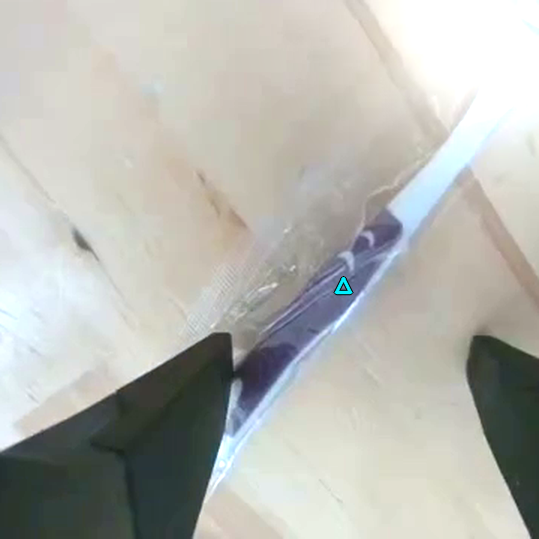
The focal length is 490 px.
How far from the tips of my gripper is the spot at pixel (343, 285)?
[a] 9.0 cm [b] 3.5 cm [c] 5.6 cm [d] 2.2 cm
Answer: d
